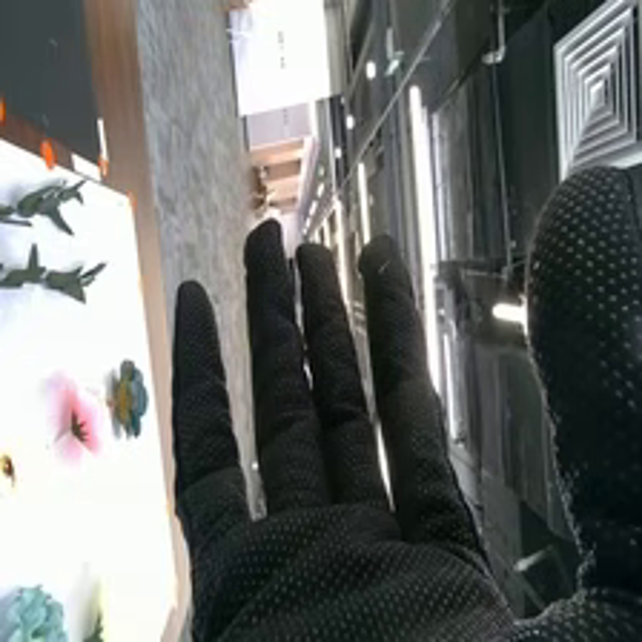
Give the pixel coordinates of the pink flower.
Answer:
(75, 417)

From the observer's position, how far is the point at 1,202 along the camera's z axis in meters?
0.258
